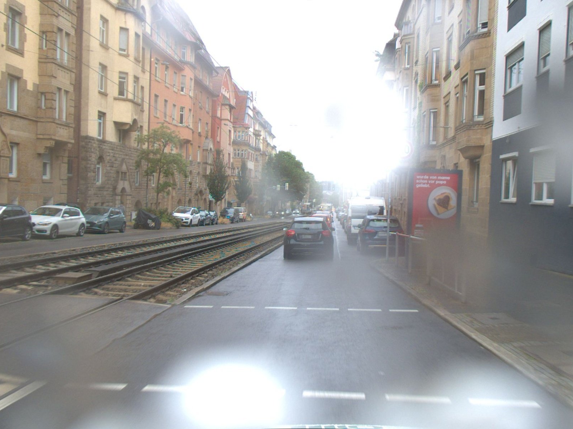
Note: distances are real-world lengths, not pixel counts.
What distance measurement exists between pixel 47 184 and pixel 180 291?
26.6 meters

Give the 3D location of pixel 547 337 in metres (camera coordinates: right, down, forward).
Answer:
(2.99, 1.34, 6.53)

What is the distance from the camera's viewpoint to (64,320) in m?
7.81

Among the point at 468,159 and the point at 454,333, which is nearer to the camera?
the point at 454,333

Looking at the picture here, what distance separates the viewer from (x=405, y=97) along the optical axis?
4542 cm

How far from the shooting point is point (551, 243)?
594 inches

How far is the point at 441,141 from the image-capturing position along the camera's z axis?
31406 millimetres

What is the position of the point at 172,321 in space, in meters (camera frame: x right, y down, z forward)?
(-1.57, 1.41, 8.06)

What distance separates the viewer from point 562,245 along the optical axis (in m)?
14.4

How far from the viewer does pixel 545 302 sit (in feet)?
29.5

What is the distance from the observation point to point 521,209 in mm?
17742

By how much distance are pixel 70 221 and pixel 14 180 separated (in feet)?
20.3

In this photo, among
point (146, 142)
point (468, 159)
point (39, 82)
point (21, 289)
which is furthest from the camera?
point (146, 142)

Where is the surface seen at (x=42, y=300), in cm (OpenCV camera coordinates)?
(-377, 126, 910)

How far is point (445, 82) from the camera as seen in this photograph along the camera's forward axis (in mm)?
31246

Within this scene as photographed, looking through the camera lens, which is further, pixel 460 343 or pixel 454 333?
pixel 454 333

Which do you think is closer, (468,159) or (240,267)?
(240,267)

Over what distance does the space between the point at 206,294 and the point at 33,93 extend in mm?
26691

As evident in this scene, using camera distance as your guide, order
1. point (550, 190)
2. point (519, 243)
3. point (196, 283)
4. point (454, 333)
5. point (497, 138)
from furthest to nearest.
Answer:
point (497, 138)
point (519, 243)
point (550, 190)
point (196, 283)
point (454, 333)

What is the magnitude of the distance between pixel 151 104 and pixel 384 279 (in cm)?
4440

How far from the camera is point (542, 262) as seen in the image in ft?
52.1

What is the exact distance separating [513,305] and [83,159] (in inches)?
1454

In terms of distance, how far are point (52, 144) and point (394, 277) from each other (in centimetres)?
2702
